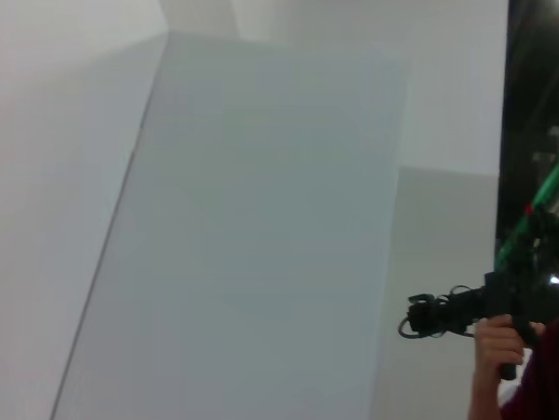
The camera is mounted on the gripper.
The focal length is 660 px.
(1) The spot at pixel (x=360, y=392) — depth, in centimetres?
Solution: I'd say 82.9cm.
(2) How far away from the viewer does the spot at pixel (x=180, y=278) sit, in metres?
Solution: Roughly 0.894m from the viewpoint.
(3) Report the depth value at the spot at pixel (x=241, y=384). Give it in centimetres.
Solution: 83.6cm from the camera.
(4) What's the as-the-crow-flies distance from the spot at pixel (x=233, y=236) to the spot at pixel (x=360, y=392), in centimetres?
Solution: That's roughly 26.9cm.
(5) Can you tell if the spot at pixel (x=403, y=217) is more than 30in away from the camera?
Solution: yes
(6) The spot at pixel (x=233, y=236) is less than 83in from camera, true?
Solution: yes
